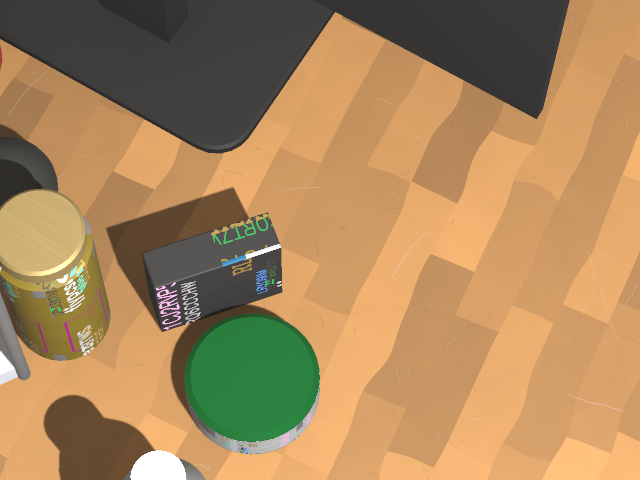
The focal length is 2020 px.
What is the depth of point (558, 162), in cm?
135.8
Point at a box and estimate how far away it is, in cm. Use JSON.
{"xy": [214, 271], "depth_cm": 124.5}
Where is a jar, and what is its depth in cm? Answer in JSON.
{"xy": [52, 275], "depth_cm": 116.9}
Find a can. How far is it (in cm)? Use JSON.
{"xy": [252, 383], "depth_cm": 125.8}
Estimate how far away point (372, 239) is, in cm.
133.5
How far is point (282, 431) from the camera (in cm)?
124.9
